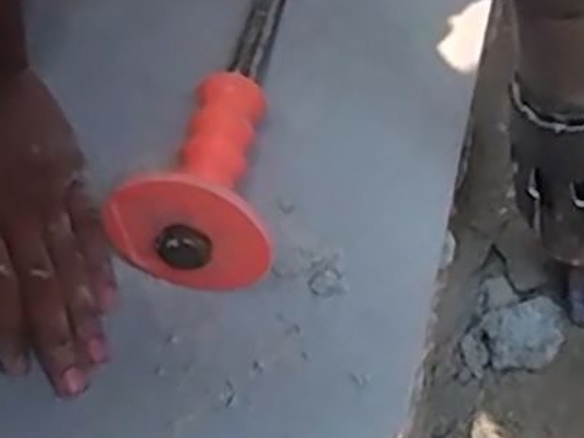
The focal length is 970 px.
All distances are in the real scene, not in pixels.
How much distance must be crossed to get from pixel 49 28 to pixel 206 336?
0.197 metres

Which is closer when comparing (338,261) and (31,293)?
(31,293)

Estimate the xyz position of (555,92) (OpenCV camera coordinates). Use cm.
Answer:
(10.2, -4.8, 38.8)

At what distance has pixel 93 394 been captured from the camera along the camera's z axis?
44.7 centimetres

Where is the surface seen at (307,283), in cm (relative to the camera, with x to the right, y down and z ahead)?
(0.8, 3.2, 47.2)

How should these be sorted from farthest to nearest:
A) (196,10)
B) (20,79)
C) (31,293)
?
(196,10), (20,79), (31,293)

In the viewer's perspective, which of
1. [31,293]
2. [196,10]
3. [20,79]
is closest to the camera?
[31,293]

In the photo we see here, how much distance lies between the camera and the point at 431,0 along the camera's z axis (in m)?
0.553

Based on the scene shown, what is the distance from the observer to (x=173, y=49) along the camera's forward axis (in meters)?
0.525

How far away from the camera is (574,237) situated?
0.453 metres

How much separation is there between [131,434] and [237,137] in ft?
0.487

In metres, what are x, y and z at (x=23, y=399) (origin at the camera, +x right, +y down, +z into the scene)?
(-0.126, 0.085, 0.444)

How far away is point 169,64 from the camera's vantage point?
0.522m

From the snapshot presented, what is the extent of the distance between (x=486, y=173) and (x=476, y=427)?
0.157 m

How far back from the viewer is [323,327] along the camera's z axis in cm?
46.4

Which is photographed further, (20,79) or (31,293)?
(20,79)

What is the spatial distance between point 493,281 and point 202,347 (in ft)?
0.685

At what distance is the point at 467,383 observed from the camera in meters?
0.573

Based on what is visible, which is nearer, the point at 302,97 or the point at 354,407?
the point at 354,407

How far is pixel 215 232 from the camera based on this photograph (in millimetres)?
431

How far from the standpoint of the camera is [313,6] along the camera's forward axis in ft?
1.791

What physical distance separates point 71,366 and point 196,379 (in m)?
0.059

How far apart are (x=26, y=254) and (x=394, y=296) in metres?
0.177
